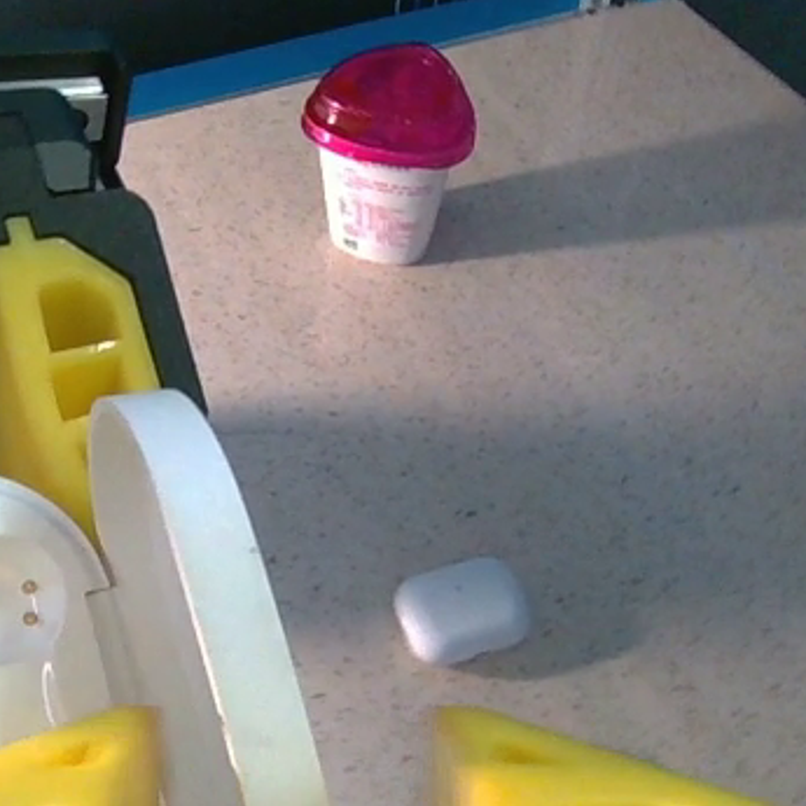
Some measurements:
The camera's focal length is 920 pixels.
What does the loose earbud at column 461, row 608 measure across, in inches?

1.7 inches

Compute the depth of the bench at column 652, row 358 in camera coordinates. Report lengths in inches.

21.1 inches

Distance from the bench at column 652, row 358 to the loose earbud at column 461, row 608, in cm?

21.6 centimeters

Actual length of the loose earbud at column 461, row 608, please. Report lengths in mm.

60 millimeters

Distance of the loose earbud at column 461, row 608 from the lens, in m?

0.418 meters

